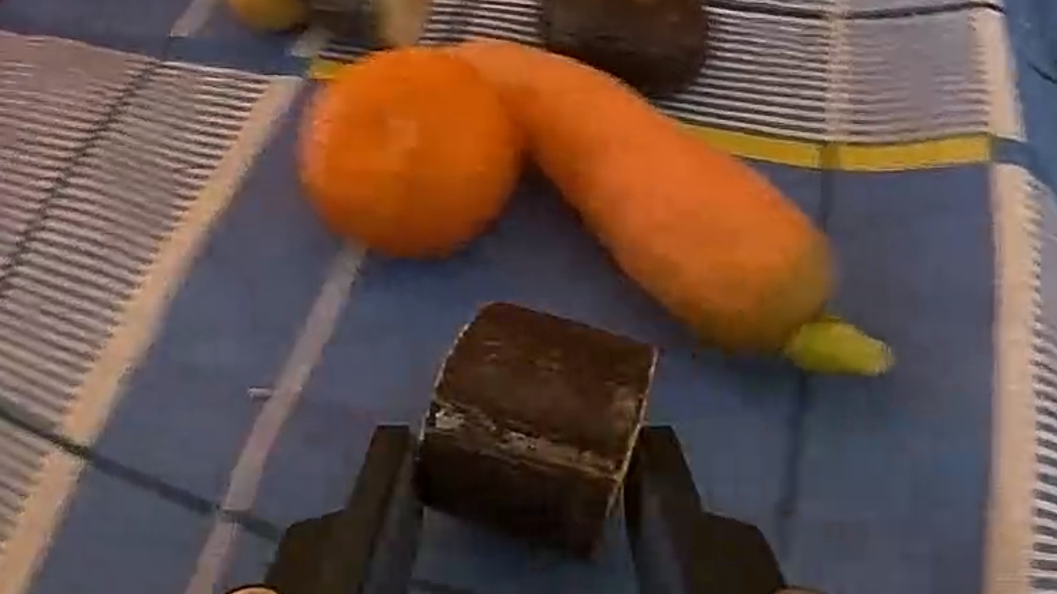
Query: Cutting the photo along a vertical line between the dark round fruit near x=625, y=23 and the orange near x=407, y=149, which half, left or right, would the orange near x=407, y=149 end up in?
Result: Left.
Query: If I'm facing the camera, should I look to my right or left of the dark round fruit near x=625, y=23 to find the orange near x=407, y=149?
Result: Right.
